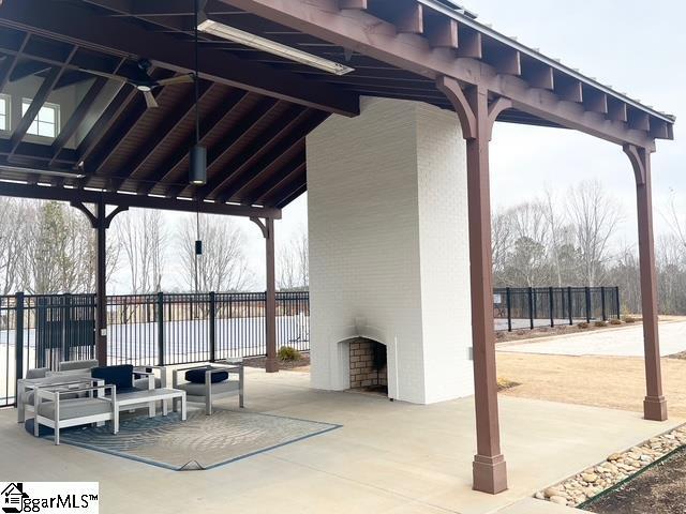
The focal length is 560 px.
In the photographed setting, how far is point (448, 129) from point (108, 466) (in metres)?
7.15

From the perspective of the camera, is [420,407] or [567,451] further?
[420,407]

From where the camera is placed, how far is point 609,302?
90.5ft

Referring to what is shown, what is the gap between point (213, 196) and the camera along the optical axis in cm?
1227

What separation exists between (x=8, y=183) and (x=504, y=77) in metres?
8.59

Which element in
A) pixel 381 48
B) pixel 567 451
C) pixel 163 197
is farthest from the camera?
pixel 163 197

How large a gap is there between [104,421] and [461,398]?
5367mm

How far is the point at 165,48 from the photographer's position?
22.1 ft

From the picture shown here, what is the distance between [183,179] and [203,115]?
83.4 inches

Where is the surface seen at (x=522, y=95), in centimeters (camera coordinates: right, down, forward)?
(192, -173, 602)

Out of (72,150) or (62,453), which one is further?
(72,150)

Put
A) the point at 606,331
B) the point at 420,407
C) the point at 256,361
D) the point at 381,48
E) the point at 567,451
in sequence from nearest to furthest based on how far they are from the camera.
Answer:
the point at 381,48 → the point at 567,451 → the point at 420,407 → the point at 256,361 → the point at 606,331

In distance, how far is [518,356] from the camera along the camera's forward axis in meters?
14.8

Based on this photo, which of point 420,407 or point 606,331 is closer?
point 420,407

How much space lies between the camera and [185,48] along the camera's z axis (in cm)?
697

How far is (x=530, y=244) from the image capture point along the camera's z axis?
36.5 metres

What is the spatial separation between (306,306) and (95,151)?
9.21 metres

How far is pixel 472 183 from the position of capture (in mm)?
5309

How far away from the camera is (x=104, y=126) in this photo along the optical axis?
9.52m

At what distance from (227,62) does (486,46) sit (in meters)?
3.45

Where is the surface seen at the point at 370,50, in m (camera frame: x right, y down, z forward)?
(0.23, -1.71, 4.66)

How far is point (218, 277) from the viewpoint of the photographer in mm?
36031

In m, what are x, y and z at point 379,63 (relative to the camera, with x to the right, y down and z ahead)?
(0.46, -2.39, 6.95)
